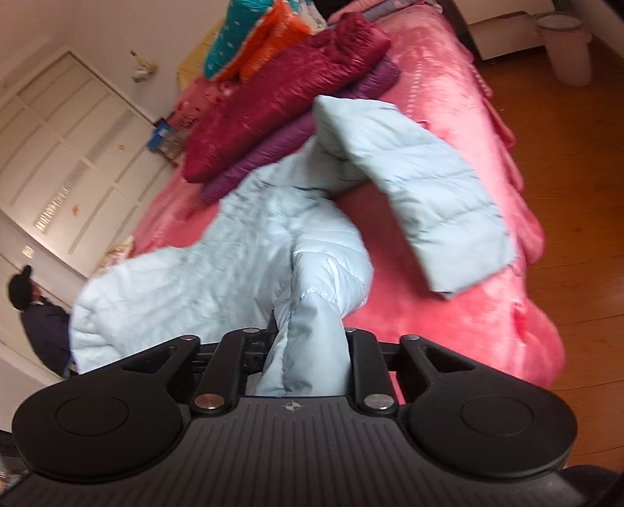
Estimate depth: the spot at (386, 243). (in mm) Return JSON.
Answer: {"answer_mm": 245}
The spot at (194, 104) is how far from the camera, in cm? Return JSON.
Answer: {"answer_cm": 141.9}
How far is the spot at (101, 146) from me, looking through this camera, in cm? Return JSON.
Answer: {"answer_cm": 191.6}
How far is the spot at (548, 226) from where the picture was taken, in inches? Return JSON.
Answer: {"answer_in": 23.1}
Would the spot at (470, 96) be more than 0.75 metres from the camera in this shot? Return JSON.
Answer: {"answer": false}
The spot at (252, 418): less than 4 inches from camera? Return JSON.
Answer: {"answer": true}
